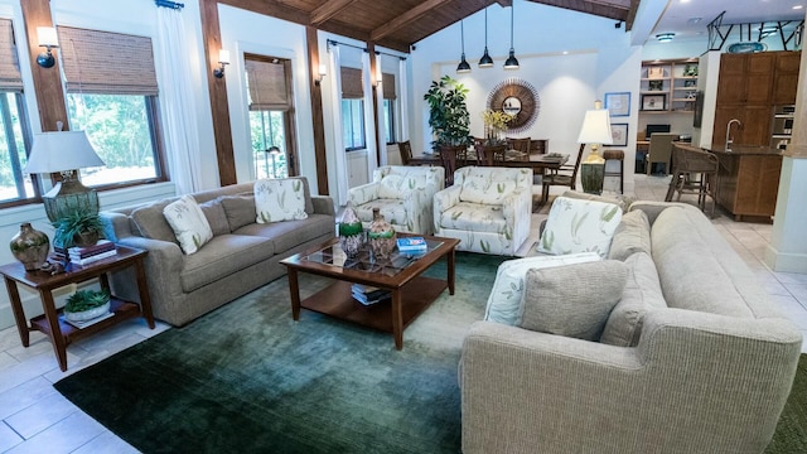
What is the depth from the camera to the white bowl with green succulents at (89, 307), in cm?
304.9
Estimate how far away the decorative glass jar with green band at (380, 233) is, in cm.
322.5
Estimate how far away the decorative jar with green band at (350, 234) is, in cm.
323.2
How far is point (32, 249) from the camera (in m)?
2.88
